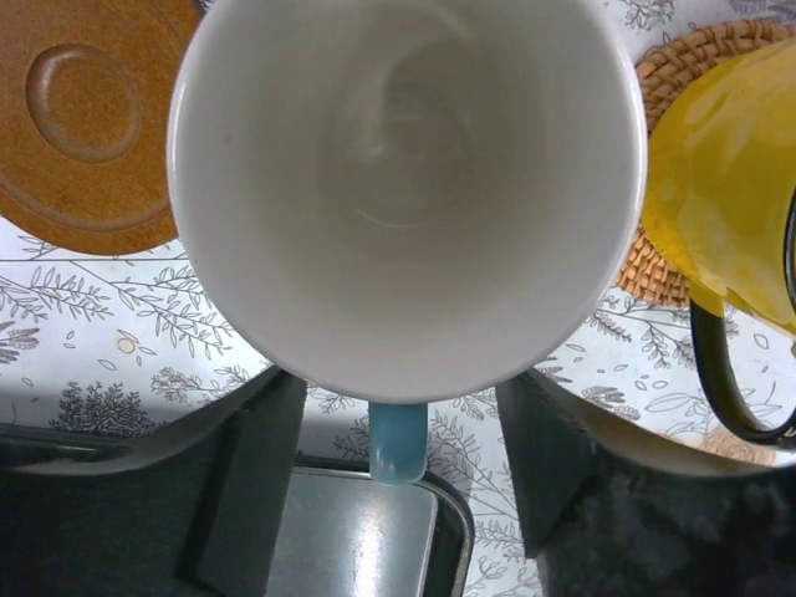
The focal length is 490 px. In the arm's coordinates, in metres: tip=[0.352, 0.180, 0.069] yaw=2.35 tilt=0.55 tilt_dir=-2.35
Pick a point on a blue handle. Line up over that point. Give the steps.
Blue handle: pixel (398, 445)
Spot straight below the gripper: (400, 364)
Offset right in the picture ≈ 0.001 m
Offset up in the picture ≈ 0.001 m
Picture right, in the arm's axes = (cos(yaw), sin(yaw)) = (cos(2.35), sin(2.35)) = (-0.703, 0.711)
Picture up, in the arm's axes = (-sin(yaw), cos(yaw)) = (-0.711, -0.703)
Move = offset right × picture right + offset up × picture up = 0.001 × (-0.703, 0.711) + 0.001 × (-0.711, -0.703) = (-0.001, 0.000) m
Goal = tip + move = (0.352, 0.180) + (-0.001, 0.000) = (0.351, 0.180) m
Length of the move = √((-0.001)² + 0.000²) = 0.001 m
Lined up to begin with (within 0.02 m)? 0.001 < 0.02, so yes
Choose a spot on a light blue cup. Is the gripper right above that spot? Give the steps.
Light blue cup: pixel (404, 187)
Spot straight below the gripper: (400, 364)
Offset right in the picture ≈ 0.001 m
Offset up in the picture ≈ 0.050 m
Picture right, in the arm's axes = (cos(yaw), sin(yaw)) = (cos(2.35), sin(2.35)) = (-0.703, 0.711)
Picture up, in the arm's axes = (-sin(yaw), cos(yaw)) = (-0.711, -0.703)
Move = offset right × picture right + offset up × picture up = 0.001 × (-0.703, 0.711) + 0.050 × (-0.711, -0.703) = (-0.036, -0.034) m
Goal = tip + move = (0.352, 0.180) + (-0.036, -0.034) = (0.316, 0.146) m
Length of the move = √((-0.036)² + (-0.034)²) = 0.050 m
Lined up (within 0.02 m)? 0.050 ≥ 0.02, so no
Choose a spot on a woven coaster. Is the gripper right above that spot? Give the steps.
Woven coaster: pixel (647, 266)
Spot straight below the gripper: (400, 364)
Offset right in the picture ≈ 0.099 m
Offset up in the picture ≈ 0.016 m
Picture right, in the arm's axes = (cos(yaw), sin(yaw)) = (cos(2.35), sin(2.35)) = (-0.703, 0.711)
Picture up, in the arm's axes = (-sin(yaw), cos(yaw)) = (-0.711, -0.703)
Move = offset right × picture right + offset up × picture up = 0.099 × (-0.703, 0.711) + 0.016 × (-0.711, -0.703) = (-0.081, 0.059) m
Goal = tip + move = (0.352, 0.180) + (-0.081, 0.059) = (0.271, 0.239) m
Length of the move = √((-0.081)² + 0.059²) = 0.100 m
Lined up (within 0.02 m)? 0.100 ≥ 0.02, so no
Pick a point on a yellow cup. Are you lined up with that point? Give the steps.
Yellow cup: pixel (721, 163)
Spot straight below the gripper: (400, 364)
Offset right in the picture ≈ 0.087 m
Offset up in the picture ≈ 0.059 m
Picture right, in the arm's axes = (cos(yaw), sin(yaw)) = (cos(2.35), sin(2.35)) = (-0.703, 0.711)
Picture up, in the arm's axes = (-sin(yaw), cos(yaw)) = (-0.711, -0.703)
Move = offset right × picture right + offset up × picture up = 0.087 × (-0.703, 0.711) + 0.059 × (-0.711, -0.703) = (-0.103, 0.020) m
Goal = tip + move = (0.352, 0.180) + (-0.103, 0.020) = (0.249, 0.200) m
Length of the move = √((-0.103)² + 0.020²) = 0.105 m
Lined up (within 0.02 m)? 0.105 ≥ 0.02, so no
